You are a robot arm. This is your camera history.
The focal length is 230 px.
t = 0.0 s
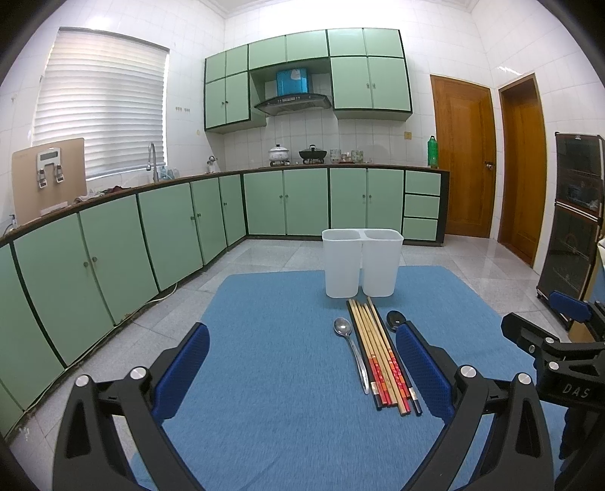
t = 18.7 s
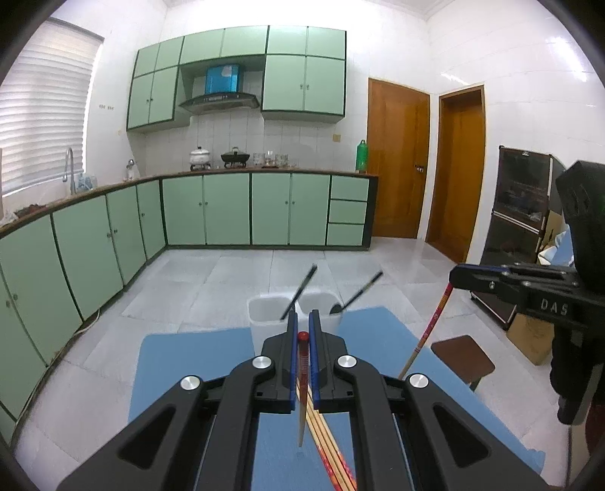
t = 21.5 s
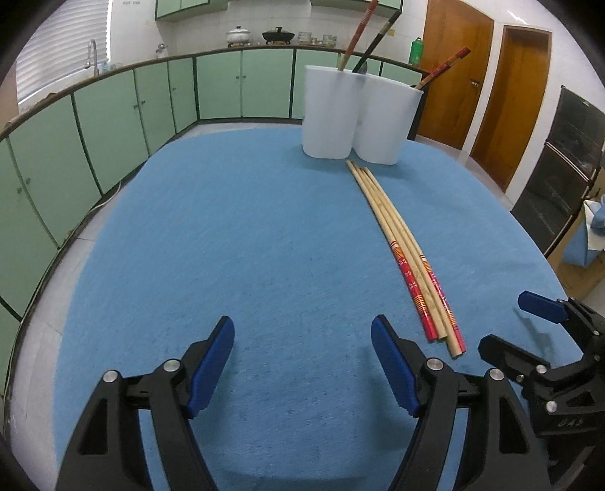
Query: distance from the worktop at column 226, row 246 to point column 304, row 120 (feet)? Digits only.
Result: 0.6
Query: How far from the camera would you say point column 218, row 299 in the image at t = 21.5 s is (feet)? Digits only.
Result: 0.5
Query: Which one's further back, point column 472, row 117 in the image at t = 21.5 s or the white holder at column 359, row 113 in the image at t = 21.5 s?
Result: point column 472, row 117 in the image at t = 21.5 s
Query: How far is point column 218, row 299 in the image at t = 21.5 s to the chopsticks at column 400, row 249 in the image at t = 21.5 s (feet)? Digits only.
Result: 0.5
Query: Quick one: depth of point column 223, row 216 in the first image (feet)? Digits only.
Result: 6.6
